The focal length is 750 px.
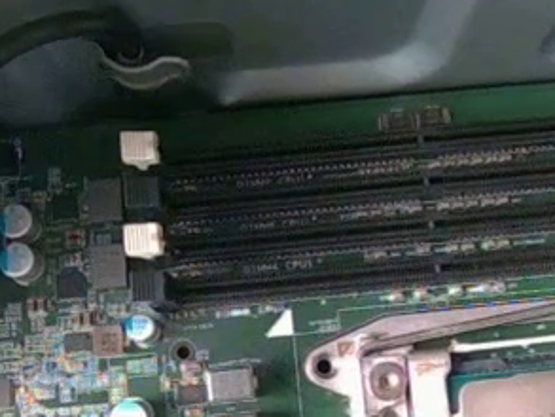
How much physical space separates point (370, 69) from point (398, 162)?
0.075 ft

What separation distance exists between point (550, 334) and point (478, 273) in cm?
2.1

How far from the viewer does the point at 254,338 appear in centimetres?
17.1

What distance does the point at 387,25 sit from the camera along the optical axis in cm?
16.3

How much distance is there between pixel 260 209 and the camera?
176 mm

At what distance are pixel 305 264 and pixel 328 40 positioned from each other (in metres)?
0.050

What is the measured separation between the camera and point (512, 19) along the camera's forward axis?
158 millimetres

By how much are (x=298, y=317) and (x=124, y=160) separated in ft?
0.171

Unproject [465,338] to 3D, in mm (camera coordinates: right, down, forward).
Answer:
(43, 30, 168)

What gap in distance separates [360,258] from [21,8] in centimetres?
8.8

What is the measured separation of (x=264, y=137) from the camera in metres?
0.183

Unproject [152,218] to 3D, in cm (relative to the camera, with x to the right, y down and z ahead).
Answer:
(-2.7, 0.2, 16.1)

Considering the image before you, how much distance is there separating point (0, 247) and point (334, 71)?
8.9cm

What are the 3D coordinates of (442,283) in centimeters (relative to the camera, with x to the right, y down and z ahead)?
(3.8, 1.7, 17.2)

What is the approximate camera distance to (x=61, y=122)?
18.3 cm

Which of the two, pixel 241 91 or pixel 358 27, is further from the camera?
pixel 241 91

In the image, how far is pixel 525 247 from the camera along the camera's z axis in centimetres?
17.3

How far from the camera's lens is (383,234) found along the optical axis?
0.574ft

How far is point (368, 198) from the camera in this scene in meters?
0.177
